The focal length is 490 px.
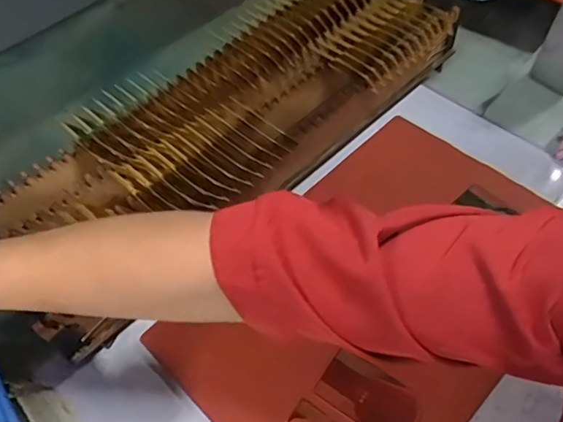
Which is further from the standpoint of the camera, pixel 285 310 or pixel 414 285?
pixel 285 310

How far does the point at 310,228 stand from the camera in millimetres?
266

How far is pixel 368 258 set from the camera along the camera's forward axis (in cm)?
24.0

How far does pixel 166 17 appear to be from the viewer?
982 mm

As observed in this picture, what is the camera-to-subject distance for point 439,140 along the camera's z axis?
1.905 feet

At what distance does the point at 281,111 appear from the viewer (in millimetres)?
623

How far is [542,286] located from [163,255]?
19.5cm

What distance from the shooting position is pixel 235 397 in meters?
0.412

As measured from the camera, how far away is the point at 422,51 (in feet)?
1.897

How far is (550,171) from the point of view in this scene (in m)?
0.555

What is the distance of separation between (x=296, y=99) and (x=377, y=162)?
136mm

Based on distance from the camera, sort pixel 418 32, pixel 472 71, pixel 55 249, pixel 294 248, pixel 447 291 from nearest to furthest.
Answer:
pixel 447 291 → pixel 294 248 → pixel 55 249 → pixel 418 32 → pixel 472 71

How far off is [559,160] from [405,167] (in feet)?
0.572

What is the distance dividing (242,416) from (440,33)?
0.483 meters

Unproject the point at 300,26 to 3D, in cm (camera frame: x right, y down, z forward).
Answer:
(2.2, -21.5, 57.6)

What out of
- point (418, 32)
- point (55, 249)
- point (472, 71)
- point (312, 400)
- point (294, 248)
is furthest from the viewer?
point (472, 71)

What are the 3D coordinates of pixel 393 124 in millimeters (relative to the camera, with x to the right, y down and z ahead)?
(138, -106, 605)

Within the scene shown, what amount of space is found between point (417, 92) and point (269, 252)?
0.427 metres

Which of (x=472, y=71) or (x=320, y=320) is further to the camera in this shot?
(x=472, y=71)

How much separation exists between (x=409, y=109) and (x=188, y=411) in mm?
420

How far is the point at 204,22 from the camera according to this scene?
0.964 metres

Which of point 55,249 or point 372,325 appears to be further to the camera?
point 55,249

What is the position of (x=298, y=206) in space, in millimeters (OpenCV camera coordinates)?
(10, -2, 277)
